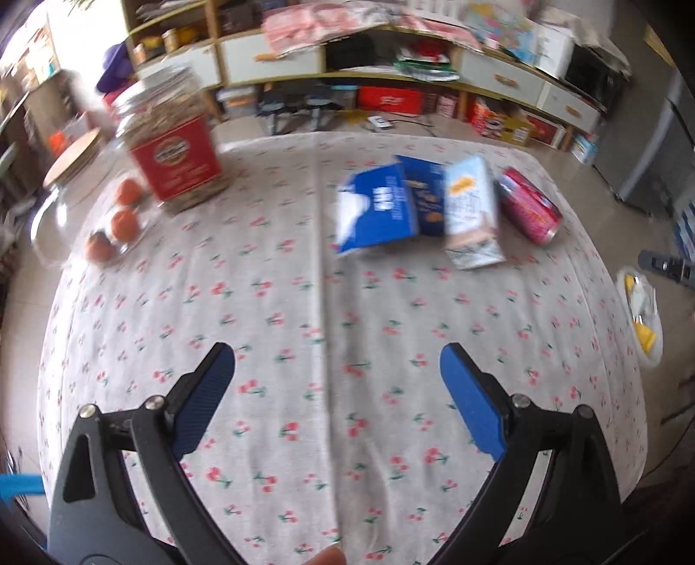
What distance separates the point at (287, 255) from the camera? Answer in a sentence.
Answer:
That's 22.5 cm.
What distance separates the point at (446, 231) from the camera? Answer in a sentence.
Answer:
That's 21.8 cm.
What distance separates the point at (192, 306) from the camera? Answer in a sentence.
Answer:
That's 20.1 cm.
